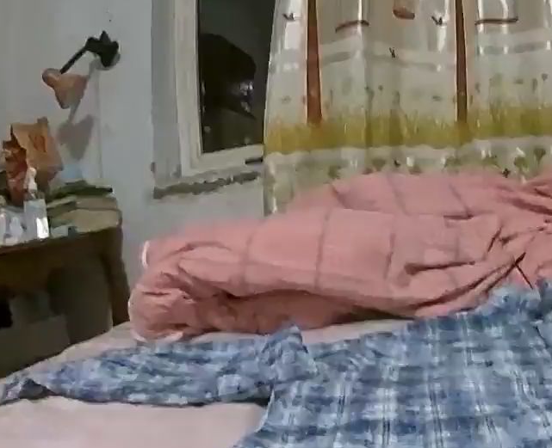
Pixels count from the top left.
### At what distance from the camera does point x=226, y=35 appear?
6.2 ft

### Along the viewing direction, how far away is point x=506, y=257?
2.7 ft

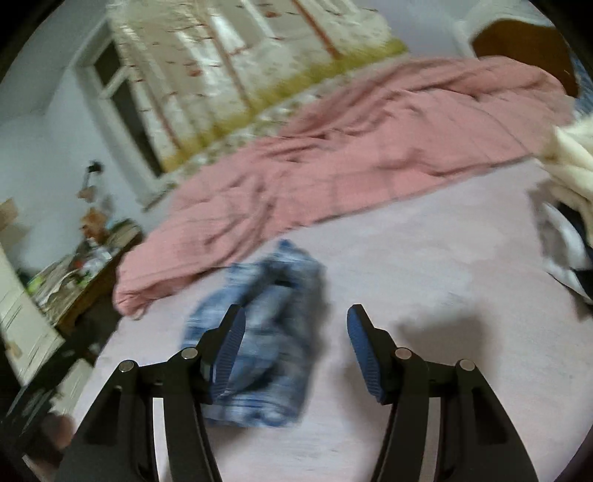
### At what distance from the camera does point x=187, y=314 appear?
1.6 ft

### Along the viewing direction, how far away is point x=320, y=109?
1.9 ft

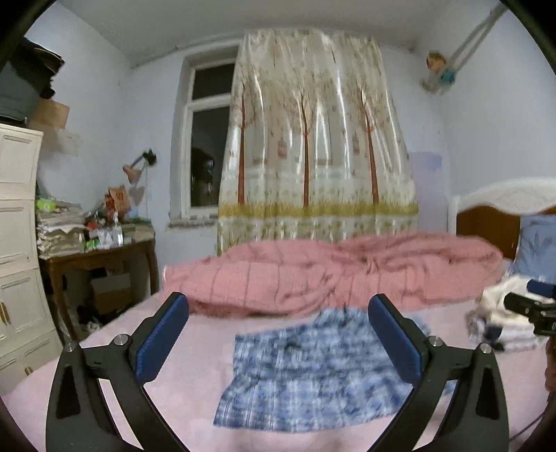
### At what distance from the camera does point x=250, y=64 appear?
3.9 ft

### Along the viewing direction, how far away is point x=122, y=143?
4.6 ft

